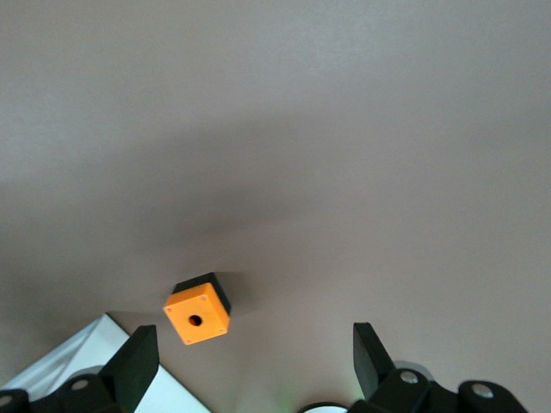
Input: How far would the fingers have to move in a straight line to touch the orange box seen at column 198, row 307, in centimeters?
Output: I'd put it at 36.3 centimeters.
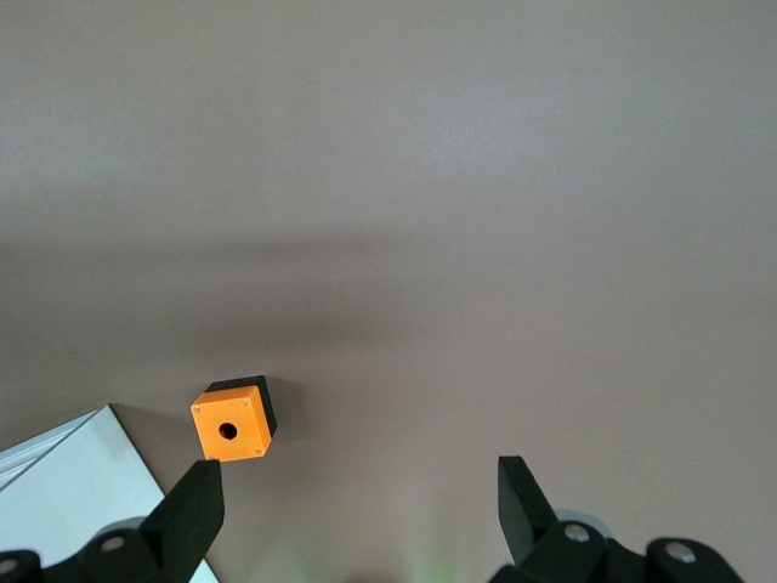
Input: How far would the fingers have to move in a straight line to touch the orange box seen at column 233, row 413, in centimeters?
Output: I'd put it at 41.9 centimeters.
